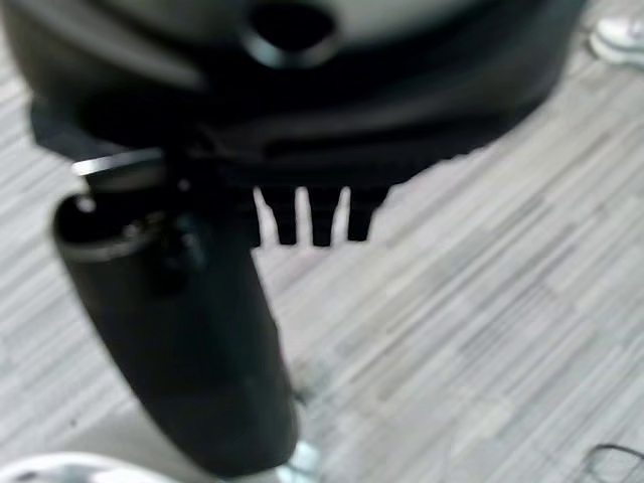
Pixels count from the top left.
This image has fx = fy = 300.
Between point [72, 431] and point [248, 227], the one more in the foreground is point [248, 227].
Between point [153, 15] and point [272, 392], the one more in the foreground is point [153, 15].
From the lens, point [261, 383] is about 7.9 cm away.
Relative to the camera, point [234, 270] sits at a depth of 6.8 cm.
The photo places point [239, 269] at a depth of 7.0 cm.
